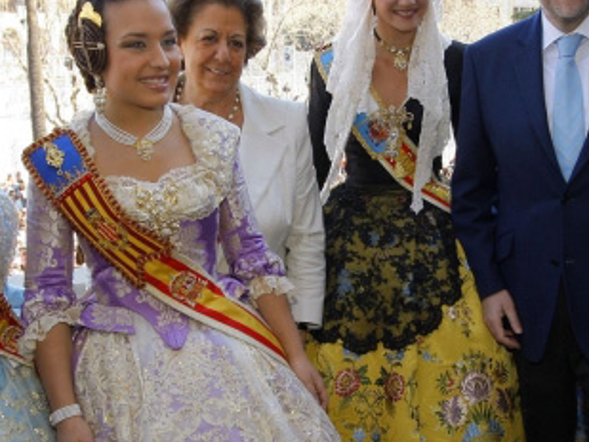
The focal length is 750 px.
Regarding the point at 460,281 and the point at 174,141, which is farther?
the point at 460,281

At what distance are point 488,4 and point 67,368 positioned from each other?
15.5 metres

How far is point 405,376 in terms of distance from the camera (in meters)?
2.00

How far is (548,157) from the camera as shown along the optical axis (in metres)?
1.80

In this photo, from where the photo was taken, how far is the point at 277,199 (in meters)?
2.07

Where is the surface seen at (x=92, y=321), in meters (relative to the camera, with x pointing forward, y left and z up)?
(1.62, 0.42, -0.21)

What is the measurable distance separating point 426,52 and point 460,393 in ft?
3.22

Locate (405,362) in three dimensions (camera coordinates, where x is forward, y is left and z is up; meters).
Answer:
(2.01, -0.30, -0.38)

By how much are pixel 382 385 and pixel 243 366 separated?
57 cm

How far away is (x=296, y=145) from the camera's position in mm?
2112

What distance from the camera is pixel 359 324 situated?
203 cm

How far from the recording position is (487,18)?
1548cm

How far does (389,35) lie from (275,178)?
0.58m

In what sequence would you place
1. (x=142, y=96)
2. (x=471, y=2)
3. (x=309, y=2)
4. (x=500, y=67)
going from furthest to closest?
(x=471, y=2) > (x=309, y=2) > (x=500, y=67) > (x=142, y=96)

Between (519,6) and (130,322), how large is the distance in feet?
50.9

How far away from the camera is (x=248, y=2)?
2054 mm

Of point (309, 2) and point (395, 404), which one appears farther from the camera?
point (309, 2)

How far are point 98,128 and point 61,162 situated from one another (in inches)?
5.5

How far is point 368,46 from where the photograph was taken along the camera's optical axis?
2194 mm

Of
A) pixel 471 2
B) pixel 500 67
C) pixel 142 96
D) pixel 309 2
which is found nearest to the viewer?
pixel 142 96

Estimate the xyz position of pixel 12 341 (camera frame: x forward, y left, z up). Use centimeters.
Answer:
(170, 61, -26)

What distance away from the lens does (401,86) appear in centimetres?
223

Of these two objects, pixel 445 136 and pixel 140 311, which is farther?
pixel 445 136
